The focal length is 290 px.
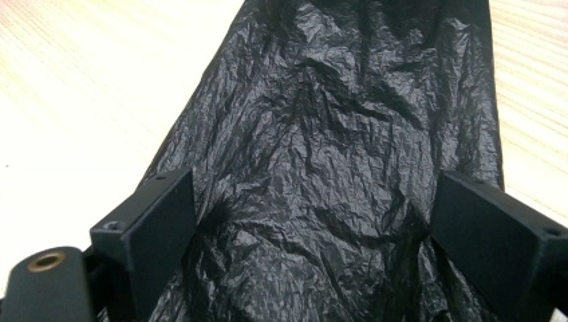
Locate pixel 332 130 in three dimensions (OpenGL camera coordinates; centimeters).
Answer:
(1.9, 1.1, -11.1)

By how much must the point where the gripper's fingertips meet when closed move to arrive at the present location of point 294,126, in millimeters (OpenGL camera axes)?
(-5, 20, -2)

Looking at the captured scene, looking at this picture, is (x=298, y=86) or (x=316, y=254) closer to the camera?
(x=316, y=254)

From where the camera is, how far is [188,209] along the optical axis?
0.280ft

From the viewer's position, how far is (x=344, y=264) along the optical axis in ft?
0.283

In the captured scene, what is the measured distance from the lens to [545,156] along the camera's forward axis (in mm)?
114

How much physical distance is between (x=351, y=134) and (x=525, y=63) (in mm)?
103

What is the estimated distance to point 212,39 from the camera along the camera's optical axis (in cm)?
14.8

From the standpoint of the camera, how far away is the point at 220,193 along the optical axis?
98 mm

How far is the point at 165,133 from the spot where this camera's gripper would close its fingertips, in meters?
0.059

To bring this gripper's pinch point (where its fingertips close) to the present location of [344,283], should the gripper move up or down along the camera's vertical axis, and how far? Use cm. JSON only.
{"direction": "down", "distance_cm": 2.9}

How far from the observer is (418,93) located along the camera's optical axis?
0.131 metres

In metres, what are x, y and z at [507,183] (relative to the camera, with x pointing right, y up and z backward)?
(0.083, -0.008, -0.108)

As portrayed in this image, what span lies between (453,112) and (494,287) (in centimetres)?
7.9

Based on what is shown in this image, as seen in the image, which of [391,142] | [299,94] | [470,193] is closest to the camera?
[470,193]

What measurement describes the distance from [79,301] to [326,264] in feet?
0.201

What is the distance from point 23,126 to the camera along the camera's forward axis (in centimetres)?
12.2

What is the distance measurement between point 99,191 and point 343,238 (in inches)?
3.48

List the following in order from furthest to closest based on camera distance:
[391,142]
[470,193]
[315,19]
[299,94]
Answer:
[315,19], [299,94], [391,142], [470,193]

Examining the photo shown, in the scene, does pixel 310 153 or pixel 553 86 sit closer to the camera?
pixel 310 153

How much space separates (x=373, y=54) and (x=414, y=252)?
92 mm

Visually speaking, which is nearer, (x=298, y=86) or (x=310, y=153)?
(x=310, y=153)

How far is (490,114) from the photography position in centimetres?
12.0

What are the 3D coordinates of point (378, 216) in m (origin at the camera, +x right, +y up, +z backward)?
(0.030, -0.018, -0.092)

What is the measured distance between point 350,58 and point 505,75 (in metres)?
0.073

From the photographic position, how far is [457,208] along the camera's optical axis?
0.079 meters

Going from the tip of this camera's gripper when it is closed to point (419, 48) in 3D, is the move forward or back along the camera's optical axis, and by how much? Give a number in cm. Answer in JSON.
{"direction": "forward", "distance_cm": 3.0}
